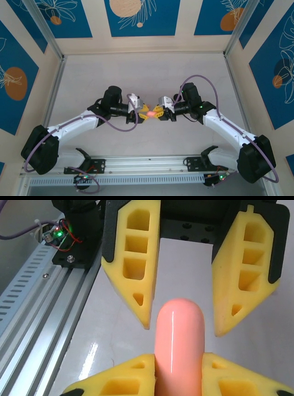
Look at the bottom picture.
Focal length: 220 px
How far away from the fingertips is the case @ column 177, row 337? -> 17 millimeters
